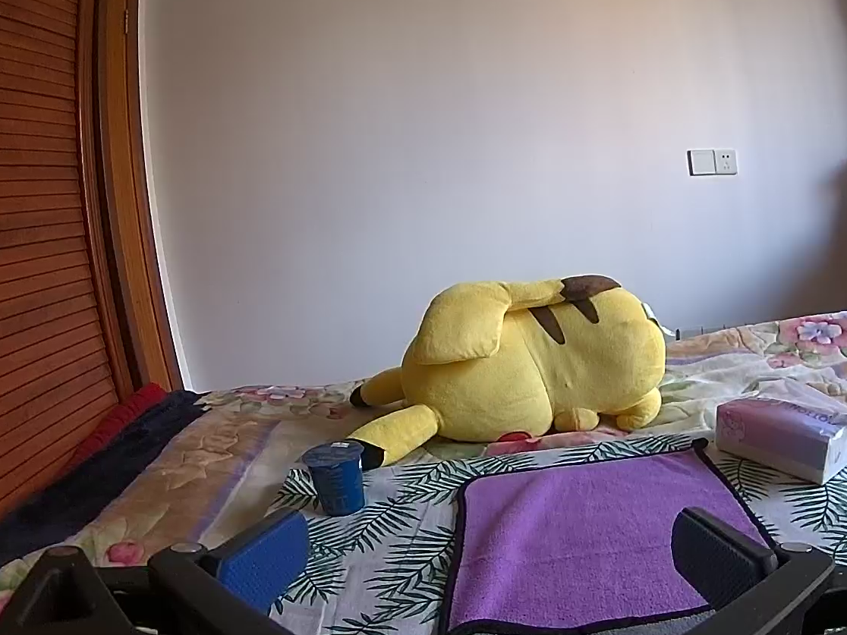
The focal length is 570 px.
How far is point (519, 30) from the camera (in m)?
1.518
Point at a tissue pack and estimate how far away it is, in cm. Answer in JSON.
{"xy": [784, 436], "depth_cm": 54.1}
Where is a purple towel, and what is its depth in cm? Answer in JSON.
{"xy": [587, 530], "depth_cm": 49.5}
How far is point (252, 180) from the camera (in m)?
1.643
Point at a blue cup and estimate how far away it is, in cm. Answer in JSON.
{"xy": [336, 477], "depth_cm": 55.8}
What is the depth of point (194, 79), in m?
1.529
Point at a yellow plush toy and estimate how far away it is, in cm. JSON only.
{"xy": [527, 372], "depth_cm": 76.1}
